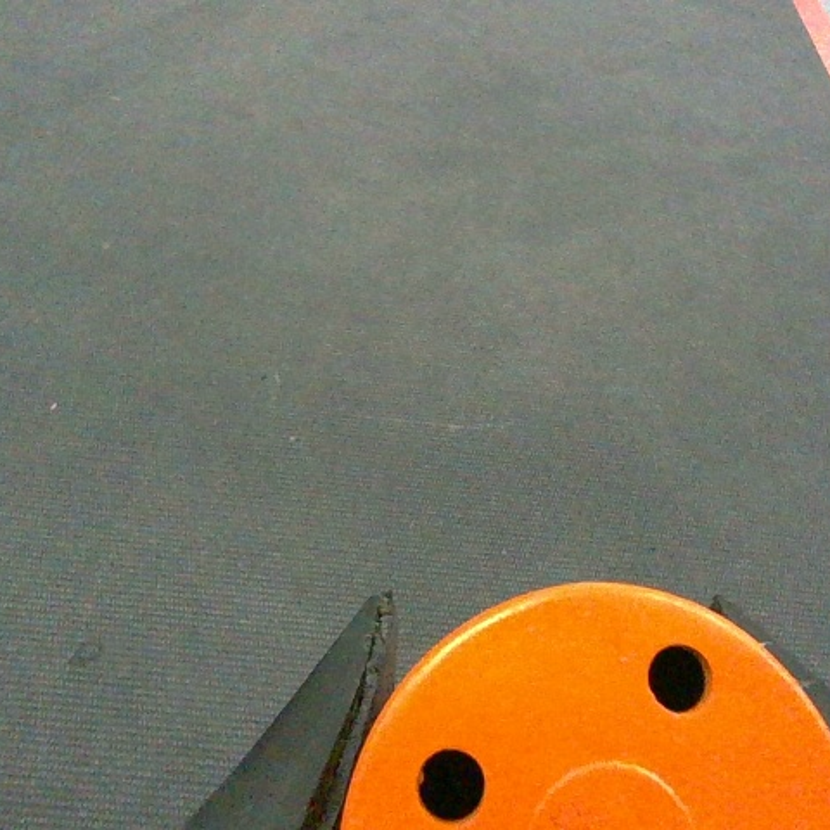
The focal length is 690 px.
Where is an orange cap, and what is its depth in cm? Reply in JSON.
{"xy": [600, 718], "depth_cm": 6.4}
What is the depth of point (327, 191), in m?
0.410
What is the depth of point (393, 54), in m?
0.523
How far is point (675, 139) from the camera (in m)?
0.489
